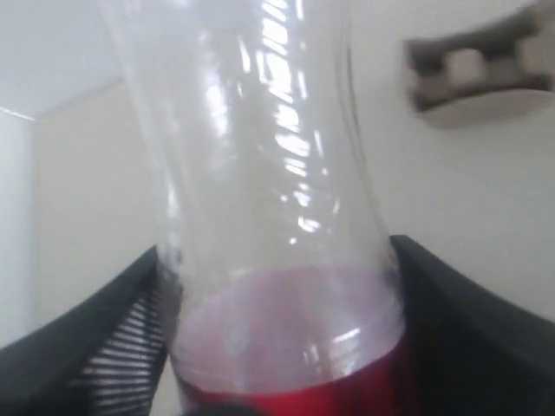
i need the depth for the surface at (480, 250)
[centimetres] 32.6
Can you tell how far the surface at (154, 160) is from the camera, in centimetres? 51.6
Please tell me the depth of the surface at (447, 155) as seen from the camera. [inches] 13.9
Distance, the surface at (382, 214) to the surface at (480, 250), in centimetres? 8.0
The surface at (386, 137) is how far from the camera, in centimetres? 38.3
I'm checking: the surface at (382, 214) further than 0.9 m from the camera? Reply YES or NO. NO.
